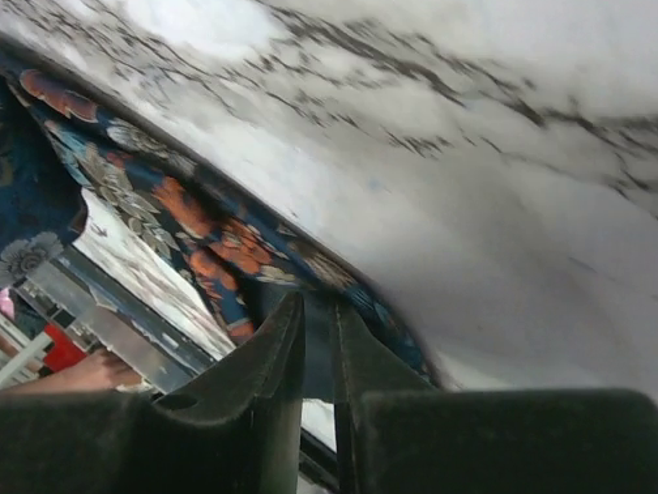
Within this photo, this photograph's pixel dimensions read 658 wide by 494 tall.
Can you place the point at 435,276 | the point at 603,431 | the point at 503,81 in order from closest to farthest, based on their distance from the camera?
the point at 603,431 < the point at 503,81 < the point at 435,276

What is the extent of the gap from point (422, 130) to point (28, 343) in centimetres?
228.6

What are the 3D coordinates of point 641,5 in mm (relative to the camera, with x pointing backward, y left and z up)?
(-51, -32, 25)

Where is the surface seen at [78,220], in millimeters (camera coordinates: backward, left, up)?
(-194, 94, 10)

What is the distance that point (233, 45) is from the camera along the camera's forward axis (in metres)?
0.096

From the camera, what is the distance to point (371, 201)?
105 millimetres

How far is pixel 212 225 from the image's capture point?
0.140 meters

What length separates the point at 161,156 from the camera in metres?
0.140

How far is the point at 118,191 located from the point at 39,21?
0.050 meters

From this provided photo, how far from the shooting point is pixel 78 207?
192 mm

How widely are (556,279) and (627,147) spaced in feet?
0.103

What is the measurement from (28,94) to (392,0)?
14.0cm

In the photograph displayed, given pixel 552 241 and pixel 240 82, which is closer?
pixel 552 241

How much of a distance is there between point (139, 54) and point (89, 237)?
0.226 m

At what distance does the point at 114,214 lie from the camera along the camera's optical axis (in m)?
0.238

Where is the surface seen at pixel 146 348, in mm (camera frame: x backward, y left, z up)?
(-540, 190, -105)

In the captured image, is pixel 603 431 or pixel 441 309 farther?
pixel 441 309

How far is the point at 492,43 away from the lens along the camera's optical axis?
6.4 cm

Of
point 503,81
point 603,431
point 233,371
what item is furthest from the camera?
point 233,371

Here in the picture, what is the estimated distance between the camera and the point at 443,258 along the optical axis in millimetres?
105

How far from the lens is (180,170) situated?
0.139 metres
